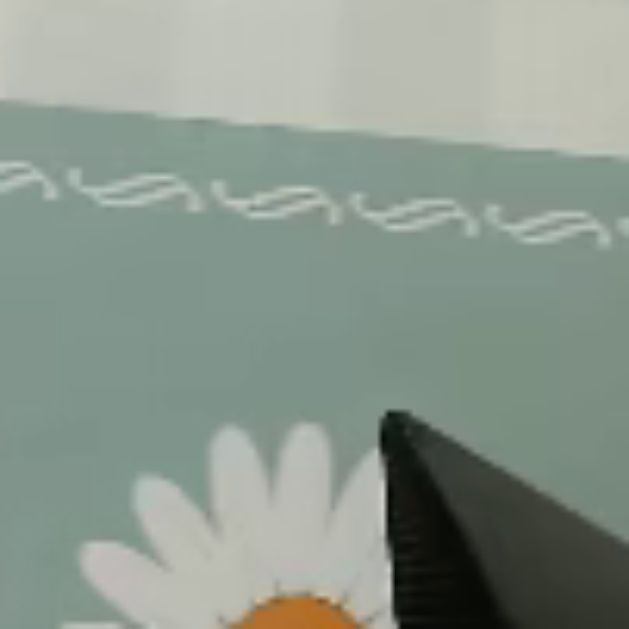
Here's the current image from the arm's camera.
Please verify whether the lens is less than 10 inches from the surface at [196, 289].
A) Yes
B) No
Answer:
B)
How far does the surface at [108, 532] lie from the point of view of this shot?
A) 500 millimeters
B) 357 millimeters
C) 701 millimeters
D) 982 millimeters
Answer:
B)
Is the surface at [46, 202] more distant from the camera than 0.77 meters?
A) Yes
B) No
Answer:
B)
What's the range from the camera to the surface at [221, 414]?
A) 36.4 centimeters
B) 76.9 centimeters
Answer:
A)
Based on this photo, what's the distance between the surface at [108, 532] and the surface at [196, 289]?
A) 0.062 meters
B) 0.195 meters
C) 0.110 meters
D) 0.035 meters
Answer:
A)
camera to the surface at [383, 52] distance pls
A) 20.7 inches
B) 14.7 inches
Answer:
B)
